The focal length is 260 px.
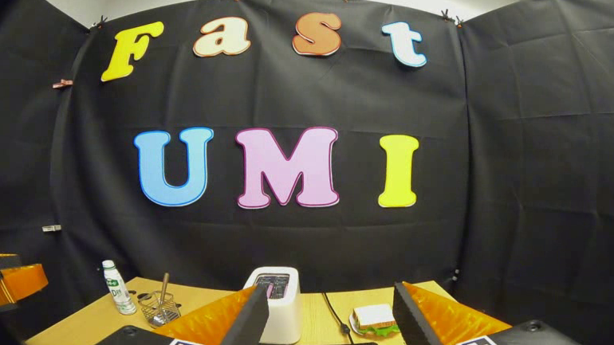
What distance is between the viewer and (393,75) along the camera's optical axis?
3.266 ft

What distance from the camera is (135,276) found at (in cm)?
83.4

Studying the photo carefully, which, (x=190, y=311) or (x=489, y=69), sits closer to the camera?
(x=190, y=311)

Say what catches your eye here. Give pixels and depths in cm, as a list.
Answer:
- plate (355, 328): 54.2 cm

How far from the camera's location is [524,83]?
70.7 cm

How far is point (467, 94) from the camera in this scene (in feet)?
3.317

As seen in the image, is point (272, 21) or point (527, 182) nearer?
point (527, 182)

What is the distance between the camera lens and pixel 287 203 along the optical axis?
93.9cm

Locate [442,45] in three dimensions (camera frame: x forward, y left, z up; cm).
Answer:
(103.6, -67.8, 74.9)

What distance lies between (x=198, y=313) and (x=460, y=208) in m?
1.166

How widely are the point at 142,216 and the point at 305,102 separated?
82.8cm

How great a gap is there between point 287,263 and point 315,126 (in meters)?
0.603

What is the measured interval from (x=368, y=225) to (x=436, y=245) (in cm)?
35.5

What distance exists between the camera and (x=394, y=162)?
3.189 feet

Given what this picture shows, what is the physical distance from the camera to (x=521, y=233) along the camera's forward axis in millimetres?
716

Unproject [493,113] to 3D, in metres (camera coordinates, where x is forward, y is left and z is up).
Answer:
(0.879, -0.806, 0.299)

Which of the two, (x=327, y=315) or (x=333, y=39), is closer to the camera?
(x=327, y=315)

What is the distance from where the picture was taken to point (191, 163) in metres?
0.902
